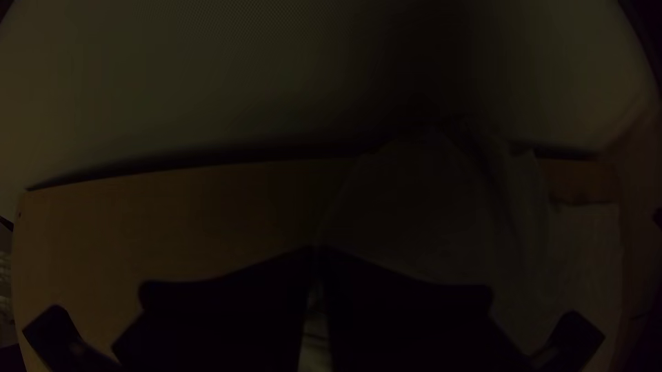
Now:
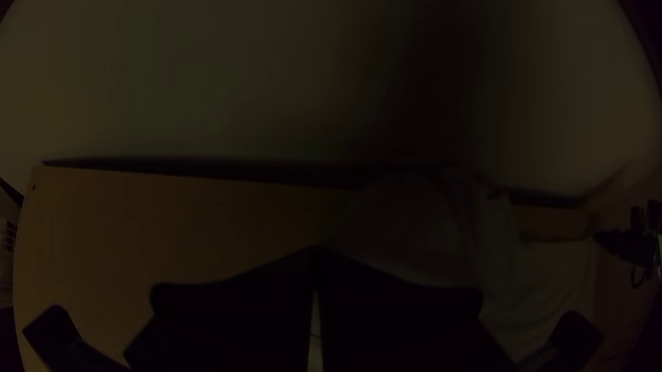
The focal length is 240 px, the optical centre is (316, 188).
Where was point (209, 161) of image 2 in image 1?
[164, 153]
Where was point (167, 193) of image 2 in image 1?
[121, 193]
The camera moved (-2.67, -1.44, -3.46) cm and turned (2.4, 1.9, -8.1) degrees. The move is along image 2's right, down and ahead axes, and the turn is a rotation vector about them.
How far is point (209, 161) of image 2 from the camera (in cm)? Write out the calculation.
In image 1: (164, 153)
Lens distortion: too large to triangulate
Estimated depth ≈ 18.7 cm
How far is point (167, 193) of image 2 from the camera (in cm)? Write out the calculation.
In image 1: (121, 193)
Lens distortion: too large to triangulate
Estimated depth ≈ 15.6 cm
